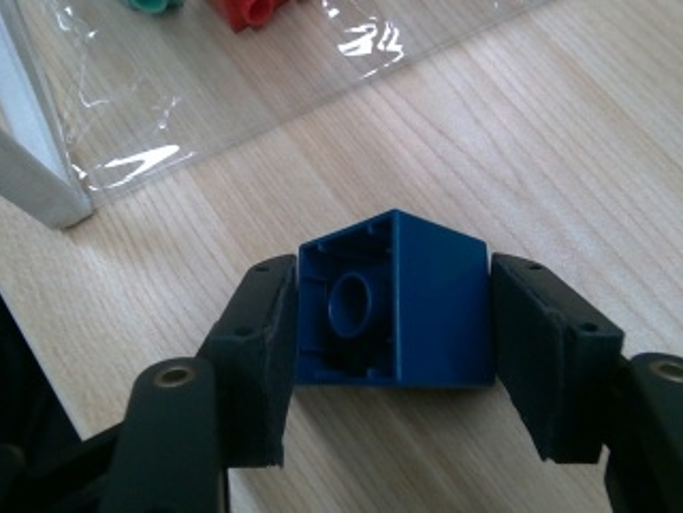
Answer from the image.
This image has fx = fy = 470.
### Please tell me the depth of the blue building block at (404, 306) as seen from the camera. Answer in mm.
72mm.

### Calculate the distance from the blue building block at (404, 306) to the point at (129, 127). Answer in mm.
98mm.

### From the camera, how far is the point at (323, 161) in mm?
123mm.

### Determine whether the point at (336, 249) or the point at (137, 229) is closer to the camera.
The point at (336, 249).

### Which would the camera see as farther away: the point at (129, 127) or the point at (427, 311)?
The point at (129, 127).

